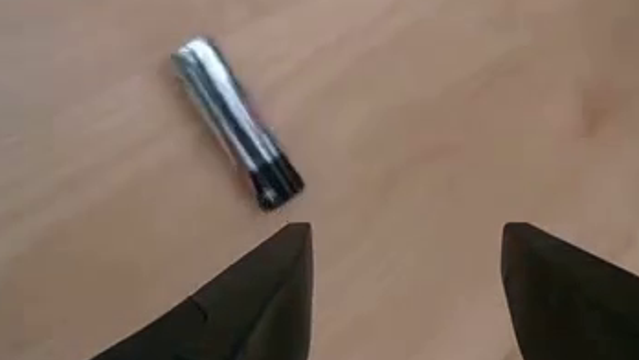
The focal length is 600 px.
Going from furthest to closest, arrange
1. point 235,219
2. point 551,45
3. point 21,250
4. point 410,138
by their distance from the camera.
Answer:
1. point 551,45
2. point 410,138
3. point 235,219
4. point 21,250

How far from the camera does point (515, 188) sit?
0.681 ft

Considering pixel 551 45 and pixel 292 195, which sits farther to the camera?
pixel 551 45

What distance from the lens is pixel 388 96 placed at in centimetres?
18.5

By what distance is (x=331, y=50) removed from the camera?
177 mm

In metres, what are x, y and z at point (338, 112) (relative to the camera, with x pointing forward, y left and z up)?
(0.179, -0.006, 0.020)

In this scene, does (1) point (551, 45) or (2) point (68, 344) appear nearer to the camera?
(2) point (68, 344)

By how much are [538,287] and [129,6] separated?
0.121m

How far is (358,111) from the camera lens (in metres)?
0.182

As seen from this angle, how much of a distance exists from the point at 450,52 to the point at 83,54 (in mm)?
112

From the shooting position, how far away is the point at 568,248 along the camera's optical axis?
0.296 feet

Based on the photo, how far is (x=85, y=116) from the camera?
15.1 centimetres

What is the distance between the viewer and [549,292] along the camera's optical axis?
0.275 ft

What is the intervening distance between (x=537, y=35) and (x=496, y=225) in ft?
0.230

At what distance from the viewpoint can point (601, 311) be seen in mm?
70

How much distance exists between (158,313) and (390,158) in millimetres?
81

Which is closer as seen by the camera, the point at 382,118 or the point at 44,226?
the point at 44,226

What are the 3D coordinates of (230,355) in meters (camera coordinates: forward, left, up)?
(0.063, 0.009, -0.018)

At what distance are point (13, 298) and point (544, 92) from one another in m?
0.178

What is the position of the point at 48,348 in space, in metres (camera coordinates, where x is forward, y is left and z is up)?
(0.150, 0.065, -0.040)

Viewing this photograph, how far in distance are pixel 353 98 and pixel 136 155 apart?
65mm

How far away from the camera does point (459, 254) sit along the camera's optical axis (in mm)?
199

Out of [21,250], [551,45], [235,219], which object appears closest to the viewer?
[21,250]
